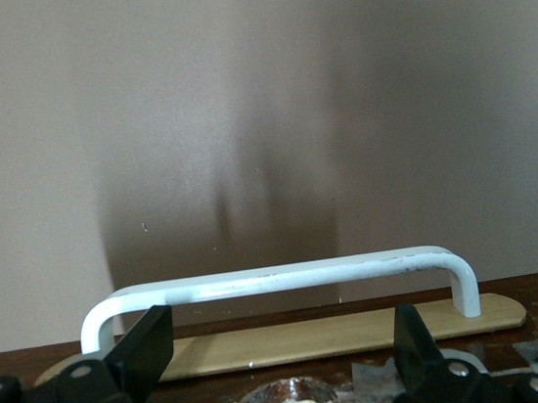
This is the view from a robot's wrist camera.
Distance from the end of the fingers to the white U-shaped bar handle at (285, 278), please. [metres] 0.019
